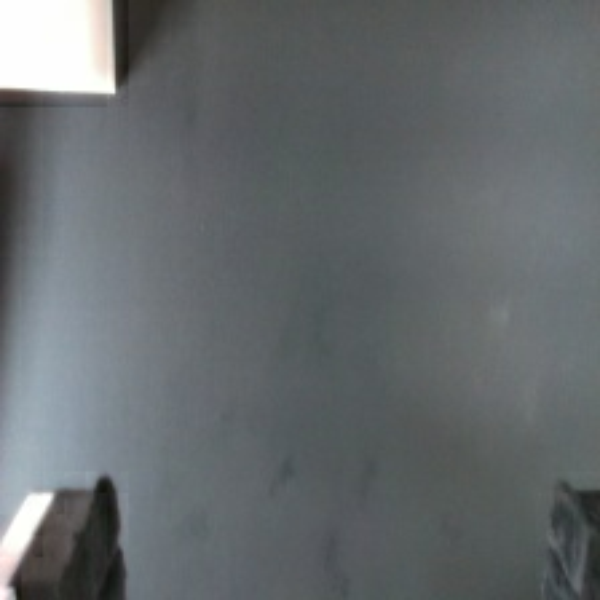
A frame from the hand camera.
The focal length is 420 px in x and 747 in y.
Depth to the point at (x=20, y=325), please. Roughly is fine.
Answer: Looks like 181 millimeters.
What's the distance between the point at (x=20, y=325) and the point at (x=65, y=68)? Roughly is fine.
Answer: About 71 millimeters apart.
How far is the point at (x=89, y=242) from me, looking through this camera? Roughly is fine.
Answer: 178 millimeters.
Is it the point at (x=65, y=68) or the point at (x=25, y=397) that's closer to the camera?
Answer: The nearer one is the point at (x=65, y=68).
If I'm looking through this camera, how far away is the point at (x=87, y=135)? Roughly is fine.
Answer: 172 millimeters from the camera.
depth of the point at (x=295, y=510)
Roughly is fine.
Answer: I'd estimate 198 millimeters.
